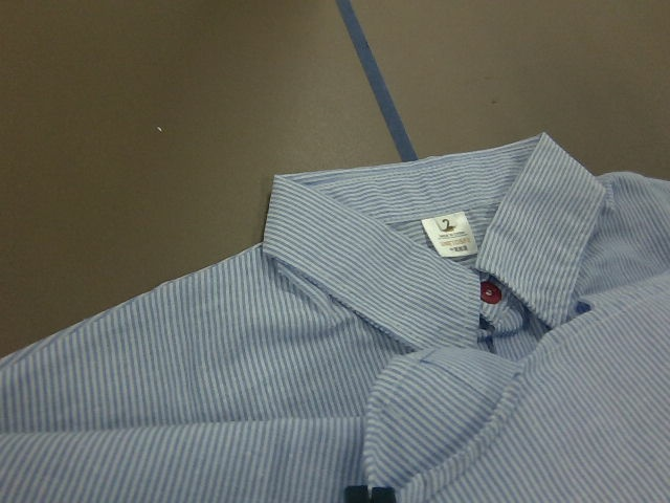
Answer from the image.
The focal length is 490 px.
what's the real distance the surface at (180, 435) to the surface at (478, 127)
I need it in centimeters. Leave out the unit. 23.4
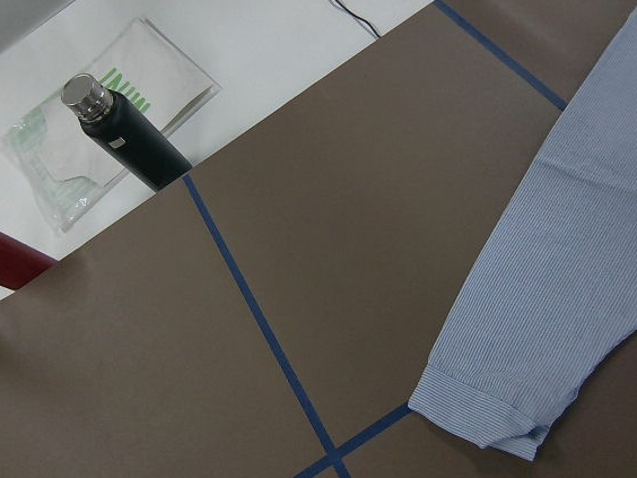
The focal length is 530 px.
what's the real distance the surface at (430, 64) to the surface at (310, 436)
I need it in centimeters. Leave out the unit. 45.1
